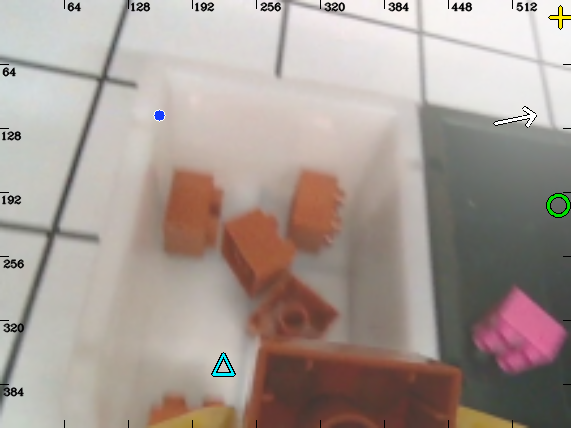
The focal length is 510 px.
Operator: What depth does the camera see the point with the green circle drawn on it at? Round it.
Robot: I'd say 27 centimeters.
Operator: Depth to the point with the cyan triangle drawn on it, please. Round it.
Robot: About 24 centimeters.
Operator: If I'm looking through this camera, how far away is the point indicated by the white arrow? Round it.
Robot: Somewhere near 35 centimeters.
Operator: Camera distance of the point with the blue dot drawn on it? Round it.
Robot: Close to 21 centimeters.
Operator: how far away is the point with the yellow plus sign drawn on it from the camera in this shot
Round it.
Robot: About 42 centimeters from the camera.
